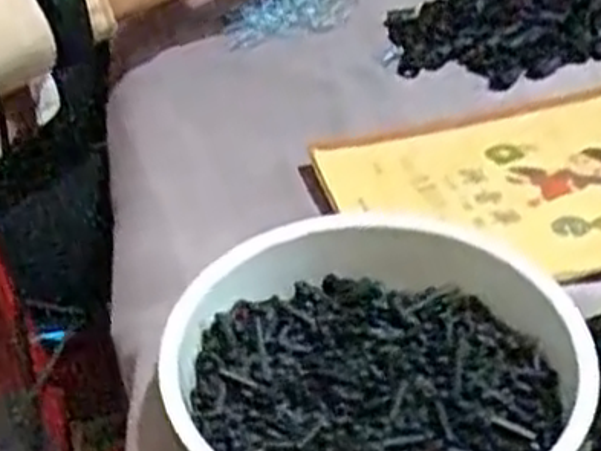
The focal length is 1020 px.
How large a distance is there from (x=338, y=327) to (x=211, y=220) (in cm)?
15.4

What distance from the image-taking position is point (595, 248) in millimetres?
520

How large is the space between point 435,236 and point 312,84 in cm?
22.9

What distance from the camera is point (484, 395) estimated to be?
1.335 feet

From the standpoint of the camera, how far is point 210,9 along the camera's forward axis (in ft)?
2.339

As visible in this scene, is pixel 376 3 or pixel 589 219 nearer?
pixel 589 219

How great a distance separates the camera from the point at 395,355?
0.426 m

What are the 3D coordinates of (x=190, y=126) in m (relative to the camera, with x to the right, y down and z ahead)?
(-0.067, -0.060, 0.615)

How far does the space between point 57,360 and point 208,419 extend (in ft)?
1.193

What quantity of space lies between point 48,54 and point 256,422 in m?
0.317

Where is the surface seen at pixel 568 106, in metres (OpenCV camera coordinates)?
(0.153, -0.069, 0.612)

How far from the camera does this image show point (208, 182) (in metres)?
0.585

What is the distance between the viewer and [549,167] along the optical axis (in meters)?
0.567

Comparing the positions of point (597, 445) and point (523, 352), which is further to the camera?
point (523, 352)

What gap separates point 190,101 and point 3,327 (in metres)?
0.224

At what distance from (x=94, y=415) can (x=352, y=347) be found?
36.9cm

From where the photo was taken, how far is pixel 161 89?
66.3 centimetres

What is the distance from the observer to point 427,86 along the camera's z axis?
66.4cm

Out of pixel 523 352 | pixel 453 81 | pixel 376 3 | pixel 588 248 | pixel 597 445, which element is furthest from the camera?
pixel 376 3

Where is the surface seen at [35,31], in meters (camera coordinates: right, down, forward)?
(-0.160, -0.117, 0.608)

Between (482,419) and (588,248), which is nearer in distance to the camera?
(482,419)

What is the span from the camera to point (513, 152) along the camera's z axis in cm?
58.0

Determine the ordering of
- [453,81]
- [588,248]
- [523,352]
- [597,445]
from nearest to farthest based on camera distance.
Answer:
[597,445] < [523,352] < [588,248] < [453,81]
